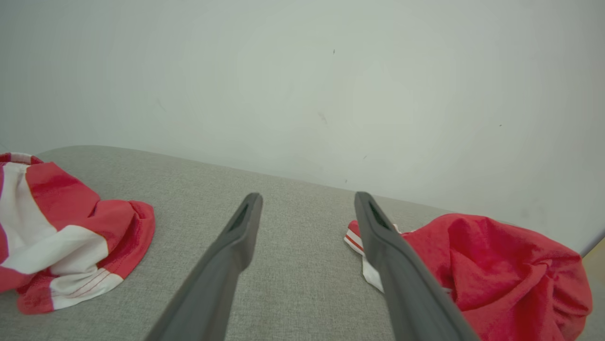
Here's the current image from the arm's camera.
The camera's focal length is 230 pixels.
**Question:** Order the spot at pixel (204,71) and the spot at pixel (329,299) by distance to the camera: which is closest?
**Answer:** the spot at pixel (329,299)

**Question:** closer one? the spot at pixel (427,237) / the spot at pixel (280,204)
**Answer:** the spot at pixel (427,237)

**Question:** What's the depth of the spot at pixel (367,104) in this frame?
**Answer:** approximately 64.0cm

